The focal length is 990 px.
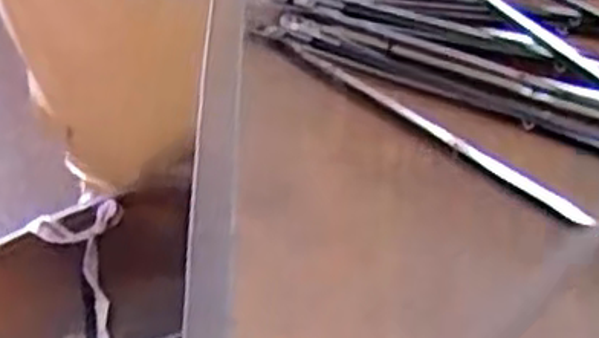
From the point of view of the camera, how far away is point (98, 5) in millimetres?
825

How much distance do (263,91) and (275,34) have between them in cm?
2.6

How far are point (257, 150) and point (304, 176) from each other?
2.1 cm

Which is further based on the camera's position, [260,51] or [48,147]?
[48,147]

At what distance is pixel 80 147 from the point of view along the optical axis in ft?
3.44

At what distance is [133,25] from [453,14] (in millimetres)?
517

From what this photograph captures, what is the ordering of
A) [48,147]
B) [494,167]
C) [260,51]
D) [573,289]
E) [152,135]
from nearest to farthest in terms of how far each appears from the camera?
[573,289] → [494,167] → [260,51] → [152,135] → [48,147]

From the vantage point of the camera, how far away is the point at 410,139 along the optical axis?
32.4cm

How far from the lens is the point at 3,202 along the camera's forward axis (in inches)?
46.79

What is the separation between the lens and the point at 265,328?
0.28 meters

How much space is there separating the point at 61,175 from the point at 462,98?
955 millimetres

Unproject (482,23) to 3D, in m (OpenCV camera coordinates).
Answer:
(0.066, -0.052, 0.351)

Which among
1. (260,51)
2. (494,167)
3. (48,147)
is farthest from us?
(48,147)

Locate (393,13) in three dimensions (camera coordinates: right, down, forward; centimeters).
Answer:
(3.5, -5.8, 36.0)

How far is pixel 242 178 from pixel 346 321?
0.07 m

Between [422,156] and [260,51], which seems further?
[260,51]

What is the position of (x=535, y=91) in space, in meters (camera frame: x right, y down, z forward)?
(0.080, -0.026, 0.328)

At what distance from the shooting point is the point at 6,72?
135.6cm

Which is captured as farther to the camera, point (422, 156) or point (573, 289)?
point (422, 156)

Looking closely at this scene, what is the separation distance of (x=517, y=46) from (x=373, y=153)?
0.219 ft

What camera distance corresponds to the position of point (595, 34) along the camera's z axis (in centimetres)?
34.5

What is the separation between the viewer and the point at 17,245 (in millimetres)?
1037

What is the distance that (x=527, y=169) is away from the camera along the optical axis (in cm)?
31.1
